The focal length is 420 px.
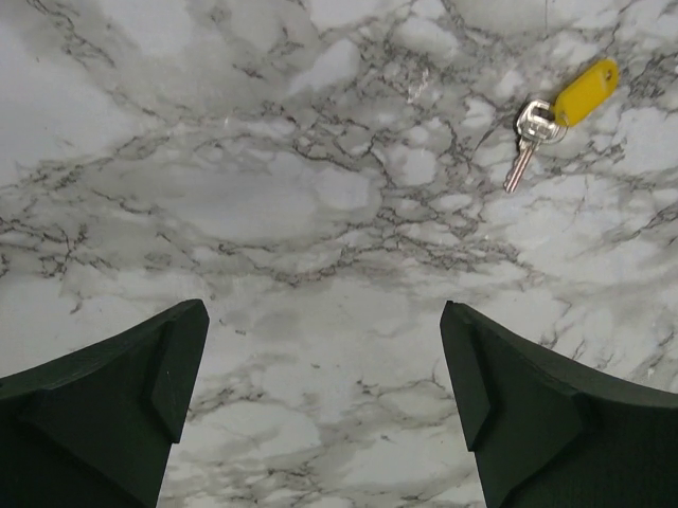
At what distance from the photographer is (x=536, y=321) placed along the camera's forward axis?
29.1 centimetres

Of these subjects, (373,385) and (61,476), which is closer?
(61,476)

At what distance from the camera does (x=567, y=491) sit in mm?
72

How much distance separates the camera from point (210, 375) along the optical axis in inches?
10.21

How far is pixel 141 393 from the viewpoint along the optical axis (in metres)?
0.102

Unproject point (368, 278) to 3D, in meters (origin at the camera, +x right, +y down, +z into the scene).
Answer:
(0.016, 0.012, 0.257)

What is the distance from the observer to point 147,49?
19.7 centimetres

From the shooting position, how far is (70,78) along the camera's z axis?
7.67 inches

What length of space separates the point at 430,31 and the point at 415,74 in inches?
0.88

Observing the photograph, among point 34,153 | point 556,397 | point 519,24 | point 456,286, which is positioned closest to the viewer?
point 556,397

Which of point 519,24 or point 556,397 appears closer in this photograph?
point 556,397

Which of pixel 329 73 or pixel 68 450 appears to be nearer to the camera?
pixel 68 450

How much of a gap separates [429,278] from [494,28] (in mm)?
146

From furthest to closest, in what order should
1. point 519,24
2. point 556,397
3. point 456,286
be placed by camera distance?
point 456,286 → point 519,24 → point 556,397

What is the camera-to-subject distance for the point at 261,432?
280mm

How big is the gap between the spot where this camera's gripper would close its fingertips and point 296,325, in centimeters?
11.4

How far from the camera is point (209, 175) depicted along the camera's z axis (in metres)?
0.220

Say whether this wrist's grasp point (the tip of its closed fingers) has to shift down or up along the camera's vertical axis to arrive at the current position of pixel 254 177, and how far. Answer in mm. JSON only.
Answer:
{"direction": "up", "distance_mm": 63}

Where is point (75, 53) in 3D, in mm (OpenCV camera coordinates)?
(-125, -96, 192)

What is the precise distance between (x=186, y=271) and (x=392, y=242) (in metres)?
0.121

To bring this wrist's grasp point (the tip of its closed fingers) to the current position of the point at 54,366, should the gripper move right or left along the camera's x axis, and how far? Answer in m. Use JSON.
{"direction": "left", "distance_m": 0.054}

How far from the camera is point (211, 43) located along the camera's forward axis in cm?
20.1

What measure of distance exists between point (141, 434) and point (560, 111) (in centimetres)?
25.3

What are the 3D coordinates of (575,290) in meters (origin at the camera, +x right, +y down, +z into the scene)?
(0.163, 0.022, 0.288)

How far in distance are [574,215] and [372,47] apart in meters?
0.167

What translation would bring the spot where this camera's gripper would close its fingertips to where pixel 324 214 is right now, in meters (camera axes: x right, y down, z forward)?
(-0.003, -0.045, 0.089)

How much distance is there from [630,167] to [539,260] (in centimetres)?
8.2
